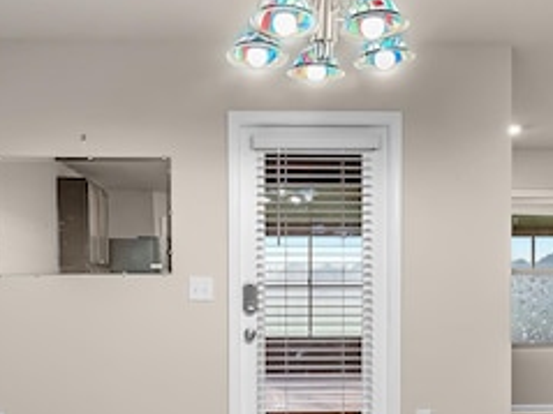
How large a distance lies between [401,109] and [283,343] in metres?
1.42

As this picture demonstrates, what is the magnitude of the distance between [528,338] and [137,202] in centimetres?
455

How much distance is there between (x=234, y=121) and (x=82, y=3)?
955 millimetres

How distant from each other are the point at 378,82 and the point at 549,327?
4.05 metres

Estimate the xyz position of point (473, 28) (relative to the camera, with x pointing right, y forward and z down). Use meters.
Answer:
(1.00, 3.38, -0.90)

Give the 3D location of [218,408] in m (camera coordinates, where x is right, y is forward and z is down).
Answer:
(-0.31, 3.41, 1.09)

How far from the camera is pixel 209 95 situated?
3554 millimetres

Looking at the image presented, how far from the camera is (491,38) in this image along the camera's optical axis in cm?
351

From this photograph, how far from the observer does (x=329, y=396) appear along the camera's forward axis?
349cm

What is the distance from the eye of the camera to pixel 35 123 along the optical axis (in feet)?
11.5

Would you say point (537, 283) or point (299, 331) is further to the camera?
point (537, 283)

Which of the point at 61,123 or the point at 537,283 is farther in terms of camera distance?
the point at 537,283

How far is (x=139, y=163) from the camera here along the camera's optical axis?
3510 millimetres

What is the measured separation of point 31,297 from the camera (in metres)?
3.42

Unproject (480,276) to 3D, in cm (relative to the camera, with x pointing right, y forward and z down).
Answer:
(110, 350, 38)

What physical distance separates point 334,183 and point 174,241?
923 mm

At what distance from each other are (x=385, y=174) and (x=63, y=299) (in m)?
1.86

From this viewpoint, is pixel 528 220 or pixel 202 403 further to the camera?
pixel 528 220

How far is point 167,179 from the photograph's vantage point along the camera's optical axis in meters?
3.51

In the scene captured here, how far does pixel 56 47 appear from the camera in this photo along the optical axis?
11.6ft

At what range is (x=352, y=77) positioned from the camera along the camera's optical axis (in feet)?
11.7
